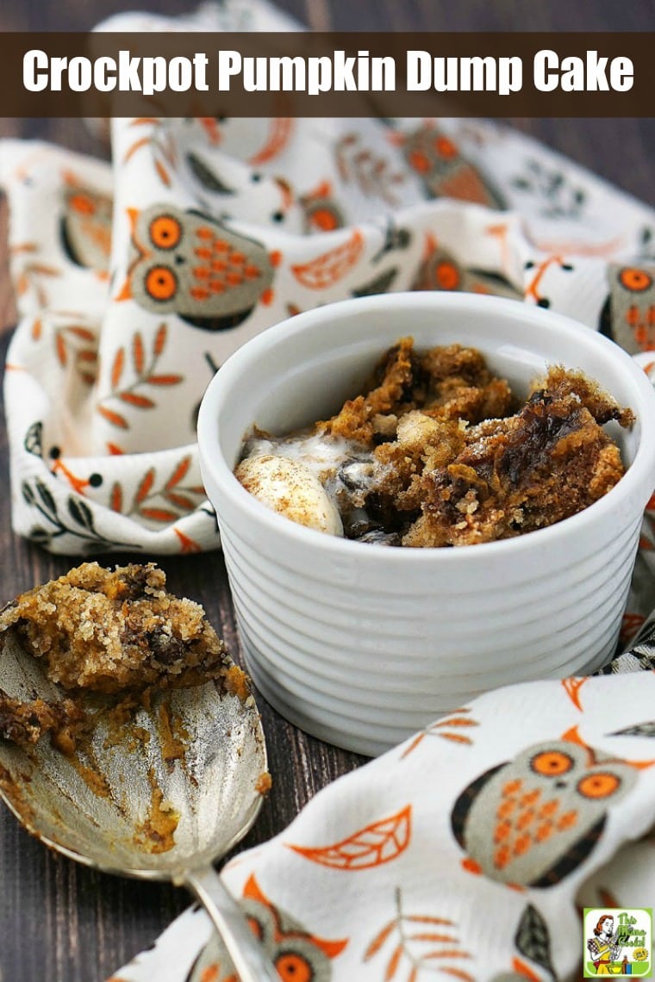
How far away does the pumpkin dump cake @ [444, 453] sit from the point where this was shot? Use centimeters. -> I'd estimate 38.3 cm.
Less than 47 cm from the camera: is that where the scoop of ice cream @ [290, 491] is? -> yep
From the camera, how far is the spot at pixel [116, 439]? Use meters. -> Its depth is about 0.467 m.
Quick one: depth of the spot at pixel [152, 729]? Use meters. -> 0.379 m, roughly.
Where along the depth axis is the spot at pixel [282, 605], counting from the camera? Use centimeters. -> Roughly 36.7 cm.
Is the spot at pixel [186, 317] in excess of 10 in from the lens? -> yep
